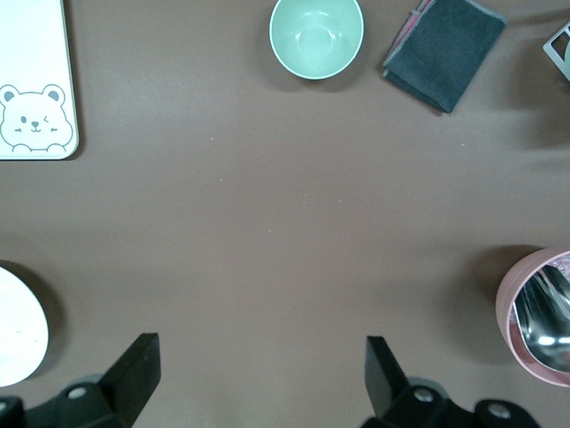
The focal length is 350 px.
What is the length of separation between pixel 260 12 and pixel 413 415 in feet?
1.73

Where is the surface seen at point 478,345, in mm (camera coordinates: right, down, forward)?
(313, 212, 557)

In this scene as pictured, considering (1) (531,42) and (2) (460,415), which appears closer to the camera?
(2) (460,415)

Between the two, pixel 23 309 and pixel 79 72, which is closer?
pixel 79 72

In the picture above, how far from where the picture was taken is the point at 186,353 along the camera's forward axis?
0.59 metres

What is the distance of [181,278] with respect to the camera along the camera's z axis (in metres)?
0.57

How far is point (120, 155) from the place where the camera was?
542mm

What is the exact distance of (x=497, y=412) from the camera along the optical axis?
94mm

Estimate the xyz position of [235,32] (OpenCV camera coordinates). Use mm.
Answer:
(-71, -259, 500)

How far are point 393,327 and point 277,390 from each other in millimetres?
224

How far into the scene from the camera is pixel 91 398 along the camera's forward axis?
0.343ft

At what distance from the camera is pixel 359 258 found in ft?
1.79

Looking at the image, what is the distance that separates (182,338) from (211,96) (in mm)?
395

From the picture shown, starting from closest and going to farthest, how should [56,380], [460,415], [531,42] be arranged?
[460,415] < [531,42] < [56,380]

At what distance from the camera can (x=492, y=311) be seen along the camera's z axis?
546 mm

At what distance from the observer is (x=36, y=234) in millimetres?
574

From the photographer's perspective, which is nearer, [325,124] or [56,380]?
[325,124]

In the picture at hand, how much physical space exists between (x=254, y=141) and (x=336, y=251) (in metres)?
0.21

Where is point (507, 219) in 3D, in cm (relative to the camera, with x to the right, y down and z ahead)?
(33.5, 0.9, 52.0)

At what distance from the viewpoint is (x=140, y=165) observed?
54.3cm

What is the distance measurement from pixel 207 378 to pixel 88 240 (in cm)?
30.5

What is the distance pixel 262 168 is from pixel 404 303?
308mm

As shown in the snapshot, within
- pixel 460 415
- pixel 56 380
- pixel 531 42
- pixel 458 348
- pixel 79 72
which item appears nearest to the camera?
pixel 460 415
